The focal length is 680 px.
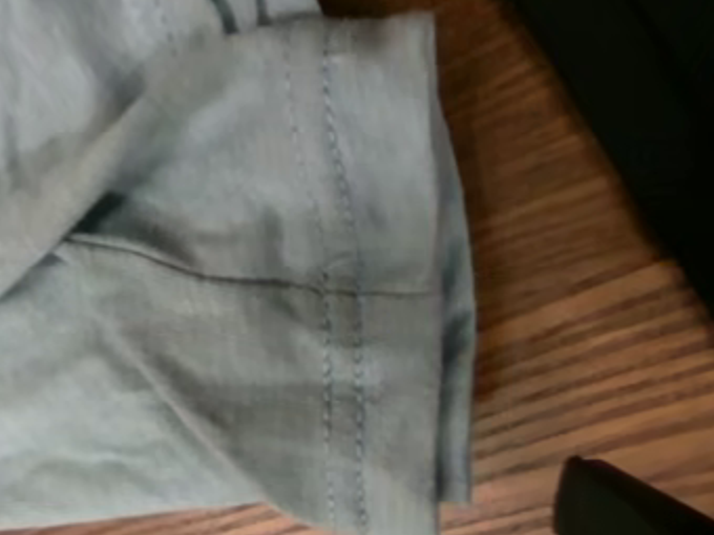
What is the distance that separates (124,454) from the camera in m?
0.174

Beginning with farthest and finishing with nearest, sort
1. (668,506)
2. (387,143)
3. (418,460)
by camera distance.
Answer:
(418,460) → (387,143) → (668,506)

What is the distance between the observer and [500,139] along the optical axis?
0.407 ft

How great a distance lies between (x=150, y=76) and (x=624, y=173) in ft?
0.297

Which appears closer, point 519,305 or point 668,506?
point 668,506

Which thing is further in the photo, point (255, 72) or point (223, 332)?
point (223, 332)

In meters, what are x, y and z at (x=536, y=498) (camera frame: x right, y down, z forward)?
(0.035, 0.047, 0.147)

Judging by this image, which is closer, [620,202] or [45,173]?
[620,202]

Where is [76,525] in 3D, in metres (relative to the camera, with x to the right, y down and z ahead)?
(-0.082, 0.076, 0.192)

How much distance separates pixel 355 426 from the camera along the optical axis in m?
0.145

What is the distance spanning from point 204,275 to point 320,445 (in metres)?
0.044

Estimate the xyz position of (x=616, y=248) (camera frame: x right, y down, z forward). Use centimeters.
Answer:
(4.4, -0.3, 12.6)

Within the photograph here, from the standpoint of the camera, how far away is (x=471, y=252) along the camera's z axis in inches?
5.18

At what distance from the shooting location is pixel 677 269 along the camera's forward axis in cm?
12.4

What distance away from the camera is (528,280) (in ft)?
0.431

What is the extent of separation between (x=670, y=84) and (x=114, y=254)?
11.3 centimetres

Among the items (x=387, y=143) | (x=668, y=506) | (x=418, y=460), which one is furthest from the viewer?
(x=418, y=460)

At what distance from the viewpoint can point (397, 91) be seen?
4.58 inches

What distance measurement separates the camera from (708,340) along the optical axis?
0.418ft

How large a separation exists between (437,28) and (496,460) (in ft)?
0.282

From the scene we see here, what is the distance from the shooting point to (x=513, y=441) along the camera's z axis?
0.471ft

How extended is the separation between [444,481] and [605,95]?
0.266 feet
